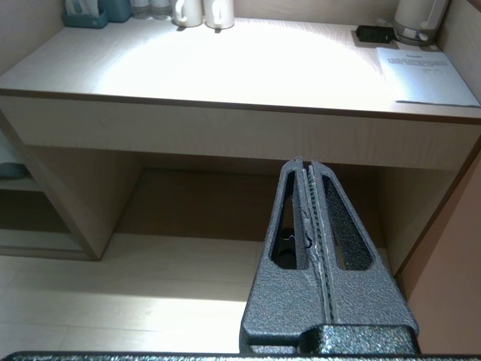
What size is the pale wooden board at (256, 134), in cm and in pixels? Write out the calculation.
Real span ≈ 111.7 cm
Opposite edges: (8, 119), (471, 147)
Span in the image = √((471 - 8)² + (147 - 119)²) = 464 px
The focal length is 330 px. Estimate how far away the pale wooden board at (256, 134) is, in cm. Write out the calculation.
Depth = focal length × real span / span in the image = 330 × 111.7 / 464 = 79.4 cm
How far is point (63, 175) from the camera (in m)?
1.000
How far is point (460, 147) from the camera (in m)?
0.770
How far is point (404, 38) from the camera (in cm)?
97.2
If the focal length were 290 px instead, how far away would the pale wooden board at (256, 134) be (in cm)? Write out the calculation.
Depth = focal length × real span / span in the image = 290 × 111.7 / 464 = 69.8 cm
